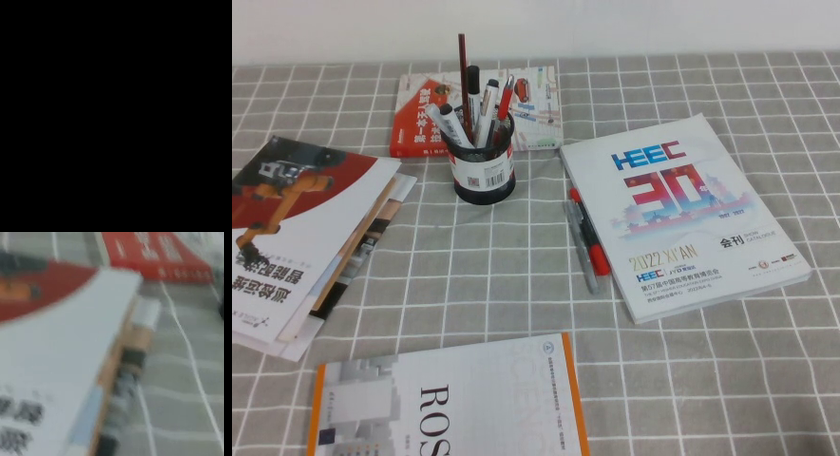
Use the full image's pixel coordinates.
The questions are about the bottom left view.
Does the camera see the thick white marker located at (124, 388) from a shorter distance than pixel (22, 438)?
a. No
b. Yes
a.

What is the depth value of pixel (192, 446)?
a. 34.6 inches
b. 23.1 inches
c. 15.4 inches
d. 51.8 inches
c.

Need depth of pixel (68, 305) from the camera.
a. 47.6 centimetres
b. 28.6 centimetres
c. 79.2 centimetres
a.

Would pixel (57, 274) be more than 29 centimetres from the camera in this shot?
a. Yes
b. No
a.

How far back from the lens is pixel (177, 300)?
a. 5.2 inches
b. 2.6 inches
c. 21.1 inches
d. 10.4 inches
c.

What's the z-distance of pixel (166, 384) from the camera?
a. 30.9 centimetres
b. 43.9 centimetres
b.

